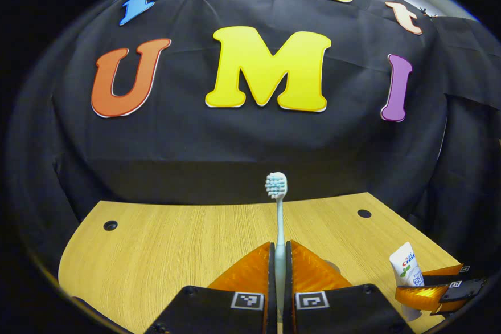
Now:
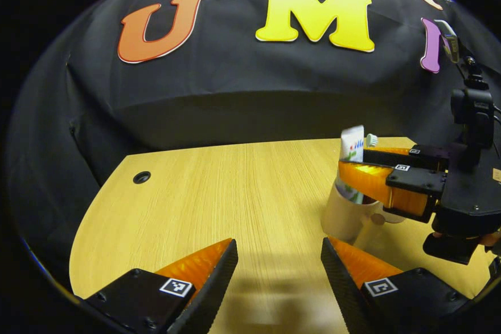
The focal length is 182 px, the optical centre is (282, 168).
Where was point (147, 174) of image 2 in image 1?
[115, 223]
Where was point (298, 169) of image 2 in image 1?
[239, 235]
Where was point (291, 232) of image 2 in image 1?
hidden
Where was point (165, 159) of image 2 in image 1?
[130, 211]
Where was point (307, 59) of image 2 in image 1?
[253, 127]
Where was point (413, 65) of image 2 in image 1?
[371, 119]
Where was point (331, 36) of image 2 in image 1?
[279, 98]
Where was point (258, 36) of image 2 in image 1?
[207, 102]
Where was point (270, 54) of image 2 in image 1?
[217, 122]
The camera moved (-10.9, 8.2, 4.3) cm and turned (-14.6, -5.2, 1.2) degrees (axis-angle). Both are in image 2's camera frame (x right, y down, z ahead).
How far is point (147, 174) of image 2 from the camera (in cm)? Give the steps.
In image 1: (115, 223)
Lens distortion: too large to triangulate
Estimated depth ≈ 39.7 cm
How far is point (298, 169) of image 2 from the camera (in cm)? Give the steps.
In image 1: (239, 235)
Lens distortion: too large to triangulate
Estimated depth ≈ 46.0 cm
